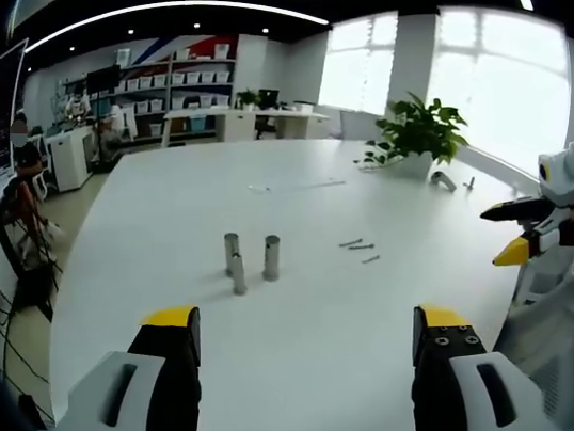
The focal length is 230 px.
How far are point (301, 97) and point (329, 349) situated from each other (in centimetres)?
533.2

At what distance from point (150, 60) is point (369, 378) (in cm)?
607.3

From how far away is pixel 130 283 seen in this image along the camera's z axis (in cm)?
26.8

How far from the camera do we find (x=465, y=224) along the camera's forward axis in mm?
516

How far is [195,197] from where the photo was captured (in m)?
0.52

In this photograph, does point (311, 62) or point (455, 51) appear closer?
point (455, 51)

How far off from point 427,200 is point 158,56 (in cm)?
591.0

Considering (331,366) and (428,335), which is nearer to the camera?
(428,335)

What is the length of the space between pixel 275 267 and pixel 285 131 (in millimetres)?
3830

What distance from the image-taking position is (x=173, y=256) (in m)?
0.33

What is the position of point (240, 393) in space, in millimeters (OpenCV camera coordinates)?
(-50, 176, 170)

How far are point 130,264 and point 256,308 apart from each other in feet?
0.73

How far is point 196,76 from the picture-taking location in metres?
4.07

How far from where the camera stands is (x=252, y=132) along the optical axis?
9.516 feet

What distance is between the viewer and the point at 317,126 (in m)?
3.32

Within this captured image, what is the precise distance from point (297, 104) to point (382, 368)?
4.20 m

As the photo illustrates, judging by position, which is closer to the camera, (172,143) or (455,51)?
(455,51)

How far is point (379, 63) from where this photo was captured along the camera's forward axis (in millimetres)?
2712

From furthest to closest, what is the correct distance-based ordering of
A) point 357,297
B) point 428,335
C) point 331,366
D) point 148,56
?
point 148,56 > point 357,297 > point 331,366 > point 428,335

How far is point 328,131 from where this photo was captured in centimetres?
344.0

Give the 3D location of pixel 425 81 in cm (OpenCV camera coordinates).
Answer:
(167.4, -165.9, 204.9)

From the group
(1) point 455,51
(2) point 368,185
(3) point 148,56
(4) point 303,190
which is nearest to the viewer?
(4) point 303,190

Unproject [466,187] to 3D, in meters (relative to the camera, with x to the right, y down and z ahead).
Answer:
(0.900, -0.140, 0.872)
